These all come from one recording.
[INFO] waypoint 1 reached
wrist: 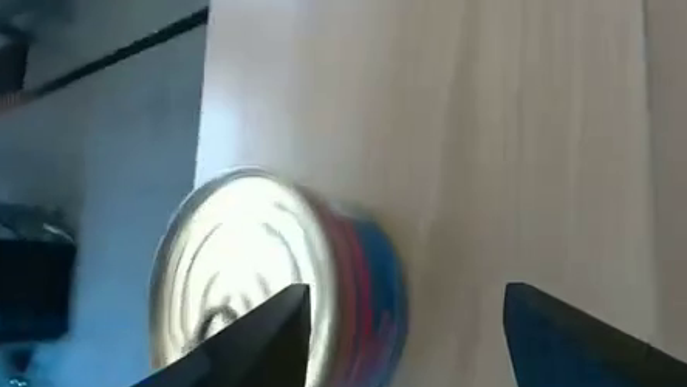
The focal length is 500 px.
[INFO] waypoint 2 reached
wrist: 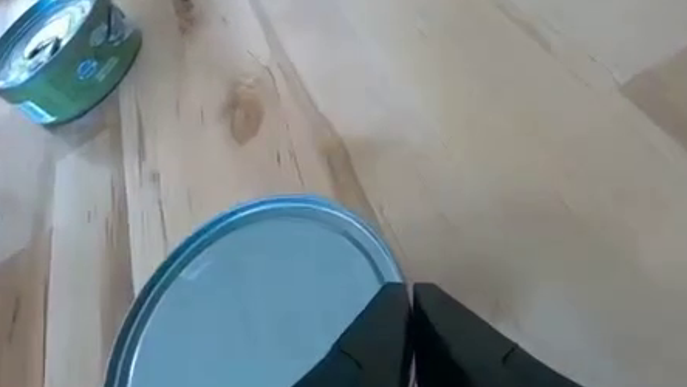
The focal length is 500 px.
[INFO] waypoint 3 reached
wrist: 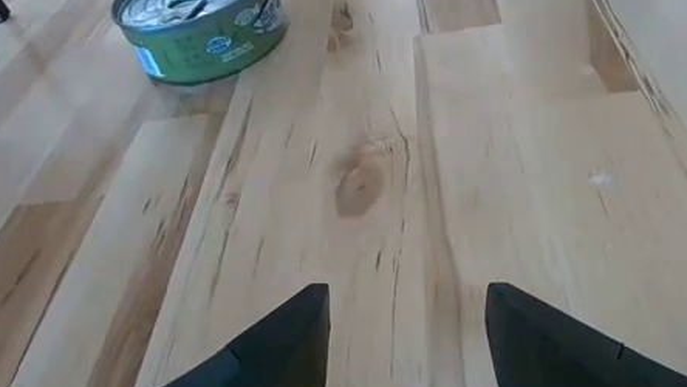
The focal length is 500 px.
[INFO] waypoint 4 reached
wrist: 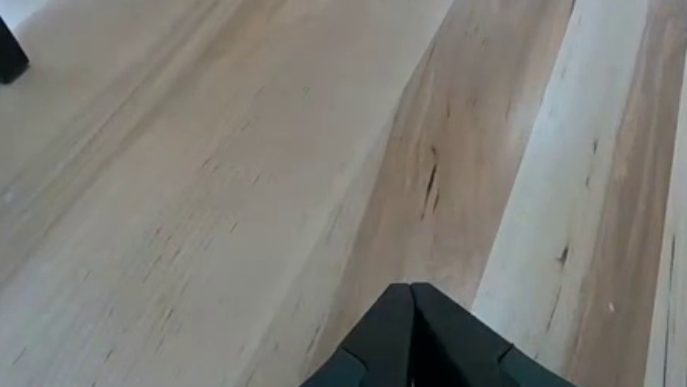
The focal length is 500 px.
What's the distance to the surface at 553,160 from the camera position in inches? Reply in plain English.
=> Looks like 6.0 inches.
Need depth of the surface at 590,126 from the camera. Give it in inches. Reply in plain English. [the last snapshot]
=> 6.4 inches, roughly.
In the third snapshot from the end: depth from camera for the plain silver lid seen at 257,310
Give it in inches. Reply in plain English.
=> Looks like 5.5 inches.
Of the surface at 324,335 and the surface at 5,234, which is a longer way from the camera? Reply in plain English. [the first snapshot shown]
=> The surface at 5,234, by depth.
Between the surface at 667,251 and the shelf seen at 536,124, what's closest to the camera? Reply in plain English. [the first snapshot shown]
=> Pretty sure it's the shelf seen at 536,124.
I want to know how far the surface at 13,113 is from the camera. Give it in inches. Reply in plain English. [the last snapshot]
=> It's roughly 6.3 inches from the lens.
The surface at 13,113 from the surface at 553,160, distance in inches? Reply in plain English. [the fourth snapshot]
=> Approximately 6.6 inches.
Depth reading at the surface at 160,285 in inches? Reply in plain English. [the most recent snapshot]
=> The depth is 5.1 inches.
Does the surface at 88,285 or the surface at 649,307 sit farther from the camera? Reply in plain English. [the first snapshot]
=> The surface at 88,285 is further.
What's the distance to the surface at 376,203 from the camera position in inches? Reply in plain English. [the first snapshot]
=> Somewhere near 7.0 inches.
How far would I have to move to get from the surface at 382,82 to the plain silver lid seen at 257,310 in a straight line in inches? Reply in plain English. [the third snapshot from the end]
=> roughly 4.1 inches
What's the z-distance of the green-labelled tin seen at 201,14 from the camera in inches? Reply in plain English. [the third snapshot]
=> It's roughly 9.6 inches from the lens.
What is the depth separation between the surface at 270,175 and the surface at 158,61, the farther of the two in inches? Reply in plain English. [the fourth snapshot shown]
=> 1.0 inches.
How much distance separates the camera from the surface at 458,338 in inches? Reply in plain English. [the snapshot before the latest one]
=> About 5.4 inches from the camera.
